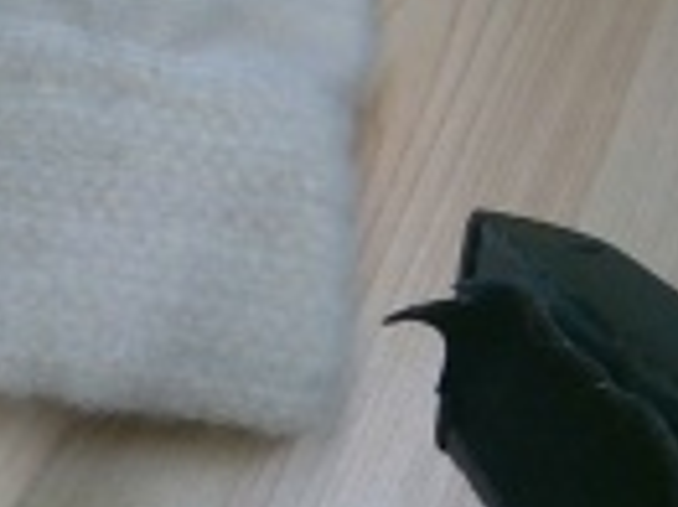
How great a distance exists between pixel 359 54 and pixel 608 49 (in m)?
0.06

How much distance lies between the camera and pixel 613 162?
0.21 m

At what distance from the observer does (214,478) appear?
0.16 m

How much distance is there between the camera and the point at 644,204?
20.9 centimetres

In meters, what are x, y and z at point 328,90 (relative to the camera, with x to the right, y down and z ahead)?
(-0.003, -0.025, 0.178)

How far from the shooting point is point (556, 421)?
3.65 inches

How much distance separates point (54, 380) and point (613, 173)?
11.0 centimetres

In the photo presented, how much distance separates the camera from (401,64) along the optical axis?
0.671 feet

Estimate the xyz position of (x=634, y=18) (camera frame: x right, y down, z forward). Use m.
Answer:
(0.052, -0.043, 0.229)

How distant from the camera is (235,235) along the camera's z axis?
0.16 metres

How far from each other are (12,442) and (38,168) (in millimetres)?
38

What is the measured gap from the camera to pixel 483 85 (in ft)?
0.68

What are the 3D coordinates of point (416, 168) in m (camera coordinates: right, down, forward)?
(0.011, -0.014, 0.195)

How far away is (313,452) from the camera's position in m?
0.17

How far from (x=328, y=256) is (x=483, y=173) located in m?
0.04

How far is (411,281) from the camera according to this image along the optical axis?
0.18 metres
